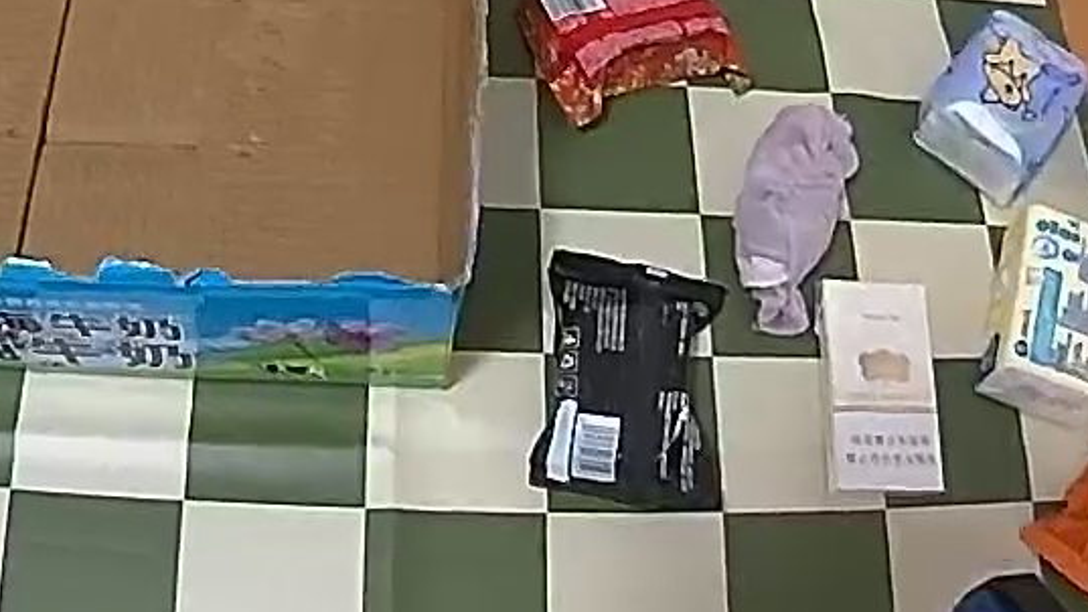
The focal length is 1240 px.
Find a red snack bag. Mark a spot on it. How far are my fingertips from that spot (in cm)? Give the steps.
Where the fingertips would meet: pixel (430, 544), depth ≈ 13.1 cm
Red snack bag: pixel (649, 25), depth ≈ 60.3 cm
Ahead = object depth - fingertip depth = 60.3 - 13.1 = 47.2 cm
Right of the fingertips ≈ 10.7 cm
Down from the fingertips ≈ -13.1 cm
Straight-line distance = sqrt(ahead^2 + right^2 + down^2) = sqrt(47.2^2 + 10.7^2 + (-13.1)^2) = 50.1 cm
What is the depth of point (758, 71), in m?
0.630
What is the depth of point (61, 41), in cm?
61.2
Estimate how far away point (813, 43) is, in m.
0.640
